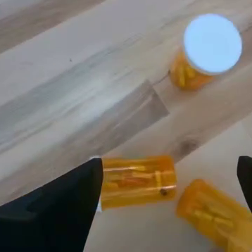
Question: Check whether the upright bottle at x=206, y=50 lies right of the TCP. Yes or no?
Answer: yes

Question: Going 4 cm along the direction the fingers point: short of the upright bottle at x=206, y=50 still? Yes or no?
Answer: yes

